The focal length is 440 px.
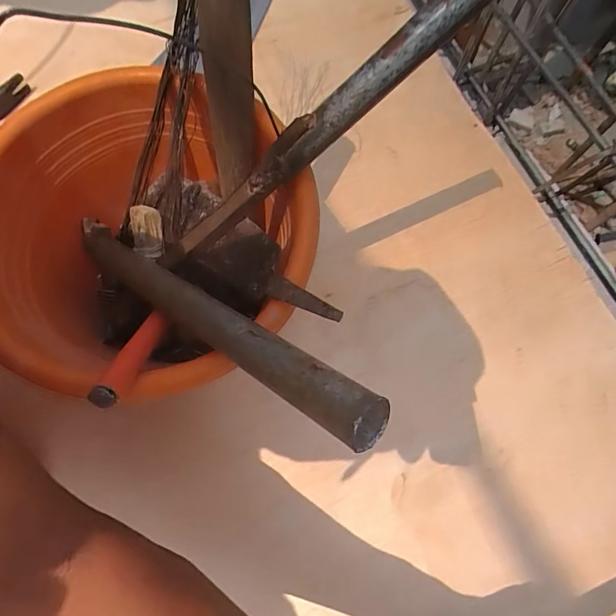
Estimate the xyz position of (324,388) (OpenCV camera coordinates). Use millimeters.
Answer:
(8, 37, 203)

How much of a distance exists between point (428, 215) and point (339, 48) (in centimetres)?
29.1

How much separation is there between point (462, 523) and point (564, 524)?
0.10 metres

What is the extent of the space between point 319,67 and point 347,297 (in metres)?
0.29

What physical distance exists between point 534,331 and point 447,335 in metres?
0.10

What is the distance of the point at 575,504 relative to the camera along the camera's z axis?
41.9 cm

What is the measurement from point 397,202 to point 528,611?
16.59 inches

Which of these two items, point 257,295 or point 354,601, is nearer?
point 257,295

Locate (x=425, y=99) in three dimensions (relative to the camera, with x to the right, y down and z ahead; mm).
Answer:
(148, -262, 549)

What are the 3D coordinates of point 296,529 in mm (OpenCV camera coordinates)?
(-11, 206, 406)

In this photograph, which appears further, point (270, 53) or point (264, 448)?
point (270, 53)

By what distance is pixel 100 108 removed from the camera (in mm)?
347

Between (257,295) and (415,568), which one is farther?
(415,568)

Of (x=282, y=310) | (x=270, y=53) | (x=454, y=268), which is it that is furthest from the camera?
(x=270, y=53)

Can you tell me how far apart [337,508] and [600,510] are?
0.25 metres

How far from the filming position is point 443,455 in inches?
16.80

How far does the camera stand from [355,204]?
0.51 meters

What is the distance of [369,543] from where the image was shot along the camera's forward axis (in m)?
0.40

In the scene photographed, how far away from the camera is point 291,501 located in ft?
1.35

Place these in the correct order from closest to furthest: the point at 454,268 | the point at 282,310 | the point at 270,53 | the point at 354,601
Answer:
the point at 282,310, the point at 354,601, the point at 454,268, the point at 270,53

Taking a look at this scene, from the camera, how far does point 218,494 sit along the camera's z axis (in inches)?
15.97

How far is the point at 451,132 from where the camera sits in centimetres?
53.7

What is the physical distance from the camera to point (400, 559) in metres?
0.40
